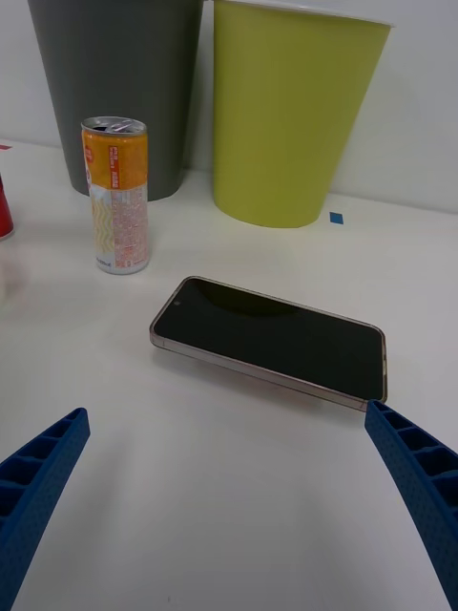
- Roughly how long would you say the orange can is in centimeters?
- 13.9 centimeters.
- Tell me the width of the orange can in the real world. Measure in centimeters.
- 4.9 centimeters.
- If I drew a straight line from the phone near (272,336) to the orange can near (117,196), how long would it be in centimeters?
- 17.6 centimeters.
